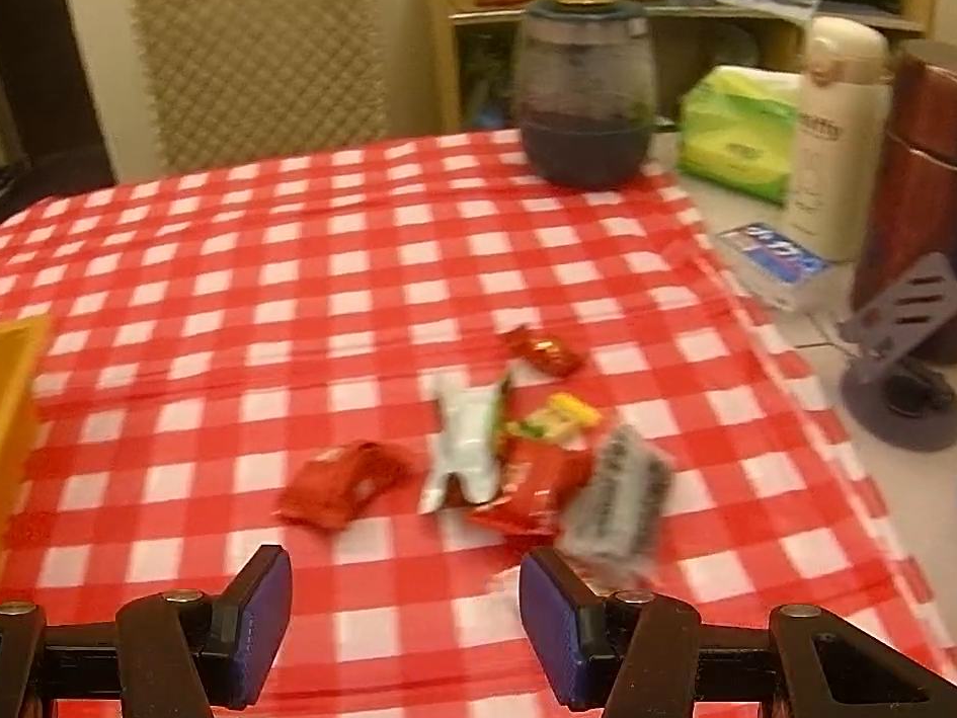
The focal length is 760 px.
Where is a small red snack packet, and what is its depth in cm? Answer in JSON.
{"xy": [331, 487], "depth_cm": 37.5}
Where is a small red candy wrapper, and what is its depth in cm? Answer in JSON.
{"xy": [534, 345], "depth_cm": 45.2}
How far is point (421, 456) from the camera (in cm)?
41.6
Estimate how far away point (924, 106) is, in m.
0.360
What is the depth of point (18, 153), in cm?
306.8
